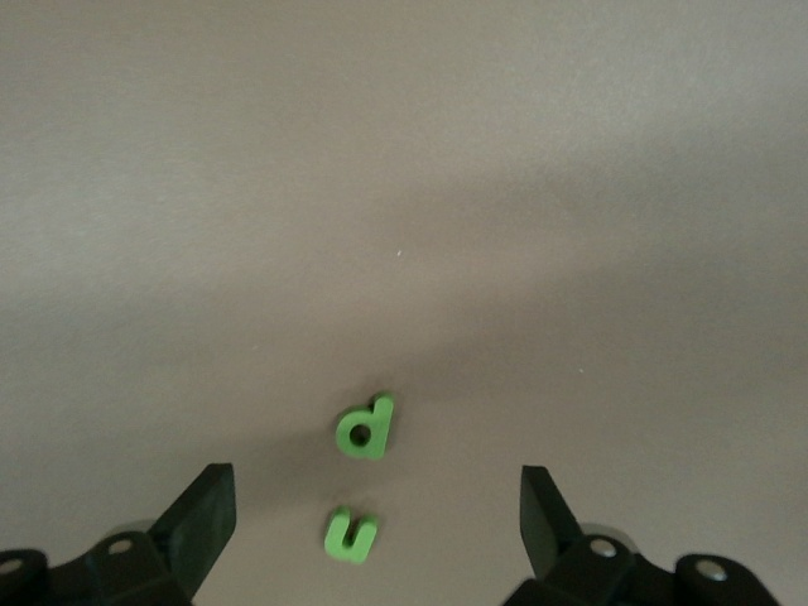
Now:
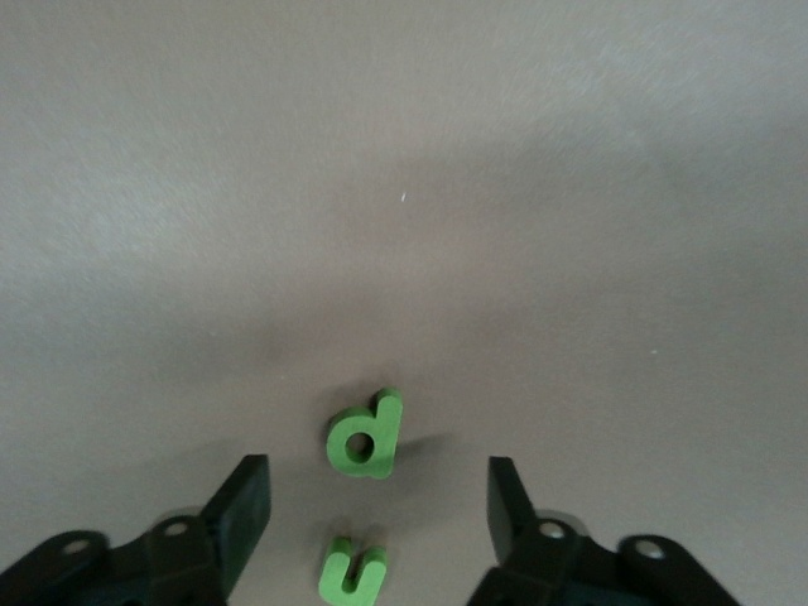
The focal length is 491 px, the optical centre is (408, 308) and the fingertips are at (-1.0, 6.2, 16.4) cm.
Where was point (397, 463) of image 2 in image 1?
[387, 449]
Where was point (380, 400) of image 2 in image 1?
[377, 400]
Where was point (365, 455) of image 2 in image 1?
[363, 441]
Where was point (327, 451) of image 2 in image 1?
[336, 436]
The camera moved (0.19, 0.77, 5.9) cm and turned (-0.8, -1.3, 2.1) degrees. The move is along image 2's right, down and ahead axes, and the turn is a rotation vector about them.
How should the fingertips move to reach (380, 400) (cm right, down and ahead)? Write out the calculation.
In image 1: (377, 400)
Lens distortion: small
With the camera's turn undone = (377, 400) rotated by (0.8, 1.3, -2.1) degrees = (391, 394)
Disparity in x = 391 - 380 = 11 px
Pixels from centre = 391 - 408 = -17 px
Depth = (focal length * move right - pixels from centre * move ahead) / disparity = (491 * 0.19 - (-17) * 5.9) / 11 = (93.29 - (-100.3)) / 11 = 193.59 / 11 = 17.6 cm
Right of the camera = (x - centre x) * depth / focal length = (380 - 408) * 17.6 / 491 = -1.0 cm
Down from the camera = (y - centre y) * depth / focal length = (400 - 308) * 17.6 / 491 = 3.3 cm
From the fingertips = (right, down, depth) - fingertips = (-1.0, 3.3, 17.6) - (-1.0, 6.2, 16.4) = (0.0, -2.9, 1.2) cm
Between the fingers? no
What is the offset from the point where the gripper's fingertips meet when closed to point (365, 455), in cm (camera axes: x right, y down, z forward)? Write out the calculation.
In image 1: (363, 441)
Lens distortion: small
With the camera's turn undone = (363, 441) rotated by (0.8, 1.3, -2.1) degrees = (379, 435)
Disparity in y = 435 - 455 = -20 px
Pixels from centre = 435 - 308 = 127 px
Depth = (focal length * move down - pixels from centre * move ahead) / disparity = (491 * 0.77 - 127 * 5.9) / (-20) = (378.07 - 749.3) / (-20) = -371.23 / (-20) = 18.6 cm
Right of the camera = (x - centre x) * depth / focal length = (365 - 408) * 18.6 / 491 = -1.6 cm
Down from the camera = (y - centre y) * depth / focal length = (455 - 308) * 18.6 / 491 = 5.6 cm
From the fingertips = (right, down, depth) - fingertips = (-1.6, 5.6, 18.6) - (-1.0, 6.2, 16.4) = (-0.6, -0.6, 2.2) cm
Between the fingers? no
